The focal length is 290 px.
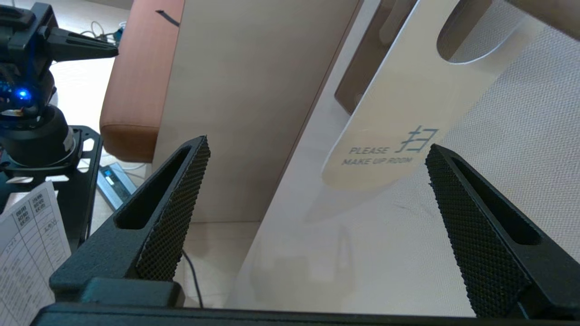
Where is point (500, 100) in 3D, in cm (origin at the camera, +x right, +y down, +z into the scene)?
(14.8, -4.5, 20.4)

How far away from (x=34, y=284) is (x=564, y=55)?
428 millimetres

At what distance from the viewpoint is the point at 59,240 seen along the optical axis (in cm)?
28.5

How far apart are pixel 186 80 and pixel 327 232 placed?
1.608 ft

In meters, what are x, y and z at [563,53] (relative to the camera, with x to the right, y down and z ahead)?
(0.163, -0.066, 0.173)

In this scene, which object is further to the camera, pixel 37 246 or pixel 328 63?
pixel 328 63

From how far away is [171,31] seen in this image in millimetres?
987

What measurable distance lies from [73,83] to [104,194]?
621 mm

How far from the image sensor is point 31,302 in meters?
0.25

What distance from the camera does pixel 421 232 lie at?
0.899ft

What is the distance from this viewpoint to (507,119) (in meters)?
0.20

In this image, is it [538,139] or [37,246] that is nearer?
[538,139]

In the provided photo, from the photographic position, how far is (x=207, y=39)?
24.30 inches

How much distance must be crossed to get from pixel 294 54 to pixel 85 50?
17.33 inches

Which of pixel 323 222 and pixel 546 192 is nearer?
pixel 546 192

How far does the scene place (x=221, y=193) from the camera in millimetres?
986

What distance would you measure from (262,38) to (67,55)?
38.0 cm

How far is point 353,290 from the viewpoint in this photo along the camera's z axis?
1.231ft

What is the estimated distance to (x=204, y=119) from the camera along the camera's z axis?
0.76 m

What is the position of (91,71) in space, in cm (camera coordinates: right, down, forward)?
(-90.8, -42.3, 132.7)

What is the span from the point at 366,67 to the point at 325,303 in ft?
1.13

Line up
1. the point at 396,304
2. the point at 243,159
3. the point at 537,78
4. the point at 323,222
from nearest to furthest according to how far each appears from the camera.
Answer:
1. the point at 537,78
2. the point at 396,304
3. the point at 323,222
4. the point at 243,159

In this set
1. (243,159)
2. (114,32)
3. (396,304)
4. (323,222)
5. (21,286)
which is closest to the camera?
(21,286)
